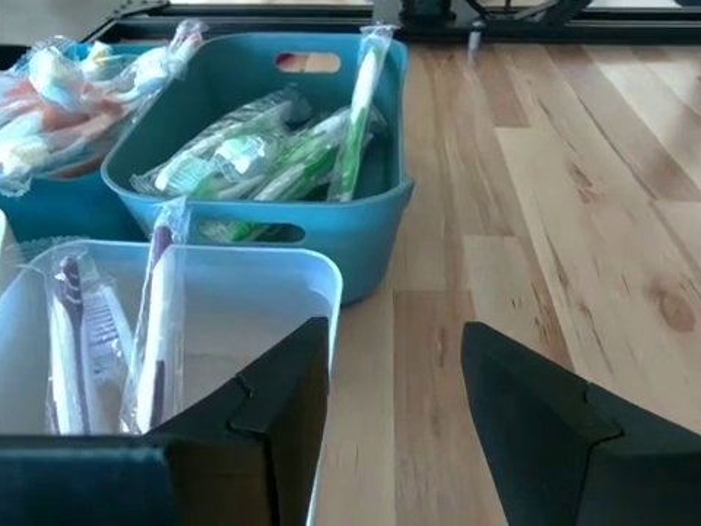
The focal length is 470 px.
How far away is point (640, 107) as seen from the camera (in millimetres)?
435

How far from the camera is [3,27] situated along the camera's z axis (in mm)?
3115

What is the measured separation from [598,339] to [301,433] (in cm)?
21.7

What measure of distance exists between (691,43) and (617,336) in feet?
1.630

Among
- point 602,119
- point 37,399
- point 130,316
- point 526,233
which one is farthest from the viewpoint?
point 602,119

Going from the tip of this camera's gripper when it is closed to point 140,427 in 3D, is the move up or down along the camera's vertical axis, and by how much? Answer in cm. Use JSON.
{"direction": "down", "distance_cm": 3.3}

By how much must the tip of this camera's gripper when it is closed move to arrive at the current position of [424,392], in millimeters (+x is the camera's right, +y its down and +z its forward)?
(24, 41, 114)

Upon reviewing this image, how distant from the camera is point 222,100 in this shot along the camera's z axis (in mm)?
351

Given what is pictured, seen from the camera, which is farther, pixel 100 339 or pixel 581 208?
pixel 581 208

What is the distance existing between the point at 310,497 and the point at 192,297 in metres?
0.147

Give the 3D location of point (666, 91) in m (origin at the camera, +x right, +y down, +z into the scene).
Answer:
(0.311, -0.169, 0.460)

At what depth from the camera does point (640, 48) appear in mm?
545

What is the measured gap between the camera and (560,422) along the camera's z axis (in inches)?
2.55

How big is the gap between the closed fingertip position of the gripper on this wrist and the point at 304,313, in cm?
11.3

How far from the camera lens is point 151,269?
180mm

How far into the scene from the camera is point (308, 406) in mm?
79

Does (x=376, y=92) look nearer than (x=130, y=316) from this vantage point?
No

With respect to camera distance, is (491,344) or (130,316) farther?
(130,316)

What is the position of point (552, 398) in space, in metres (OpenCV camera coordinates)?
(0.030, 0.020, 0.069)

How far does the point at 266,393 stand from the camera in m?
0.070

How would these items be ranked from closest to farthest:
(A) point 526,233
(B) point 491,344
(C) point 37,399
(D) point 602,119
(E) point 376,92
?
1. (B) point 491,344
2. (C) point 37,399
3. (A) point 526,233
4. (E) point 376,92
5. (D) point 602,119

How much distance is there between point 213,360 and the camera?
0.774ft

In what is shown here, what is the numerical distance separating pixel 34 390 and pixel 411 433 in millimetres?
150

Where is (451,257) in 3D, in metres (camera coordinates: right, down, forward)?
(0.062, -0.003, 0.291)

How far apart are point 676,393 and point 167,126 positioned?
0.302m

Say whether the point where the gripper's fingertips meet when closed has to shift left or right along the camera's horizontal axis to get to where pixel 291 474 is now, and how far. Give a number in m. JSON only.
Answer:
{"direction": "left", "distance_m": 0.020}

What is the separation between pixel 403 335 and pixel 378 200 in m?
0.082
